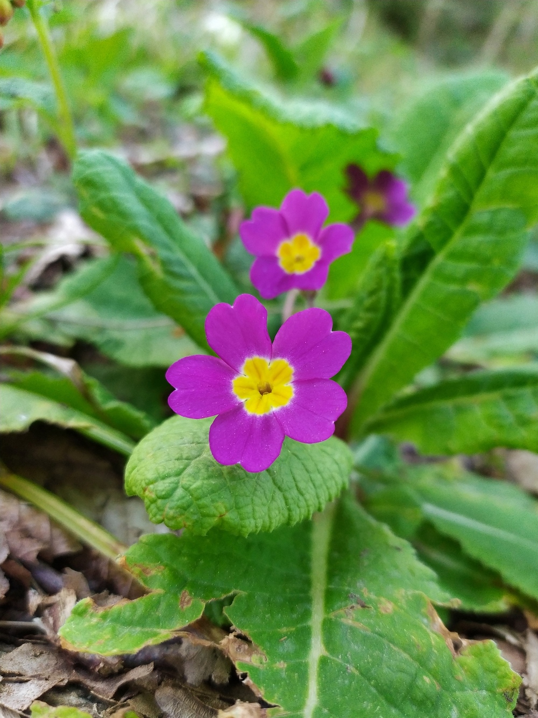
Prompt: Between the yellow flower center at <264, 385> and the green leaf at <231, 487>, how far is it in inches? Return JSON.
Response: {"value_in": 0.7}

Prompt: Measure the width of the yellow flower center at <264, 385> from the image. [inches] Return JSON.
Response: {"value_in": 0.4}

Prompt: How wide does the hand have to open to take the magenta petal at <239, 331> in inches? Return JSON.
Response: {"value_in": 0.5}

Prompt: Please tell me the depth of the yellow flower center at <264, 385> as seen from the camera. [inches] Return JSON.
Response: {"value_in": 4.9}

